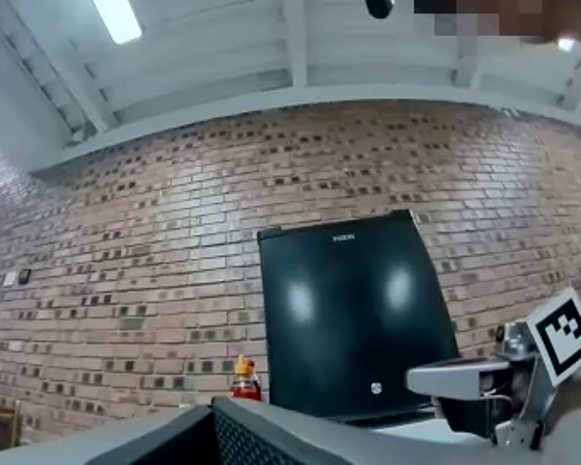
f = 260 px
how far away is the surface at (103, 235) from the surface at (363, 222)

1247 mm

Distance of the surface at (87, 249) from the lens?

1078 mm

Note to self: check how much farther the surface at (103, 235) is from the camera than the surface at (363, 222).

444 mm

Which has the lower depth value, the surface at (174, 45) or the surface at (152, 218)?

the surface at (152, 218)

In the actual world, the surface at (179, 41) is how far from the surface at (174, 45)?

46 mm

